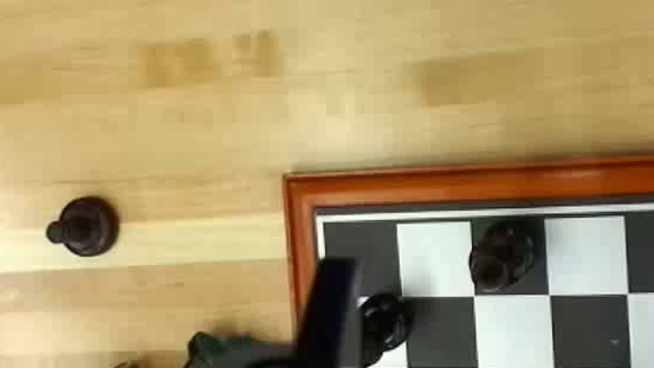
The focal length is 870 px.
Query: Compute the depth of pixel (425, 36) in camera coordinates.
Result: 18.6 in.
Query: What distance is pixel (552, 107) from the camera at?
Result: 17.6 in.
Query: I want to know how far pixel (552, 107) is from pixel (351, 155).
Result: 4.5 in.
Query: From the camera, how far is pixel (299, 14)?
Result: 19.6 in.
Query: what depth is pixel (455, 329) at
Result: 18.3 in.
